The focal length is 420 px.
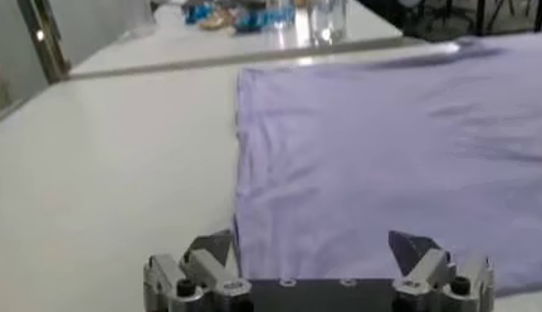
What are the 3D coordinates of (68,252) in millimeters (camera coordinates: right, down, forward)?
(-142, 67, 296)

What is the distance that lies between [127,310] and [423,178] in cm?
22.8

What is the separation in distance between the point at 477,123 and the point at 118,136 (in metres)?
0.37

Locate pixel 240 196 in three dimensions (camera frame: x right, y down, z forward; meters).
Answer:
(-0.023, 0.031, 0.324)

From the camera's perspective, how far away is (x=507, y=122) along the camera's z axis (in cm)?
38.6

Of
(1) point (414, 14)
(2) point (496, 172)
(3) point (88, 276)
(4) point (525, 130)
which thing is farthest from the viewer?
(1) point (414, 14)

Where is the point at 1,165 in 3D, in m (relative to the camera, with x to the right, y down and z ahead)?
(-0.274, 0.009, 0.430)

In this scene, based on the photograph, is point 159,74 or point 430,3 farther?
point 430,3

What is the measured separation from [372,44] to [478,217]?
47.7cm

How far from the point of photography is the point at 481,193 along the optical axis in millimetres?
298

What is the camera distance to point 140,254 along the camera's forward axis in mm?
286

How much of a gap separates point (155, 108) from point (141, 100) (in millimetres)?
47

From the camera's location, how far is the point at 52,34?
29.47 inches

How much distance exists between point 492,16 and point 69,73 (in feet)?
12.42

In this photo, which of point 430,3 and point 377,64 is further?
point 430,3

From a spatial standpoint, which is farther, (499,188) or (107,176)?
(107,176)

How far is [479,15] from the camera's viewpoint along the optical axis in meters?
3.02

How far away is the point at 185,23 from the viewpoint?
1017 millimetres

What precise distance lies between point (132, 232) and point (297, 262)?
0.420 feet

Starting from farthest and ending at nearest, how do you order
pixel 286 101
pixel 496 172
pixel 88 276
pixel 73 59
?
pixel 73 59 > pixel 286 101 > pixel 496 172 > pixel 88 276

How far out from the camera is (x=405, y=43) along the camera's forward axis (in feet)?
2.31

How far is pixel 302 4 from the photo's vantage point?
1.04 meters

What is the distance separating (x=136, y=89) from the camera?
598 millimetres
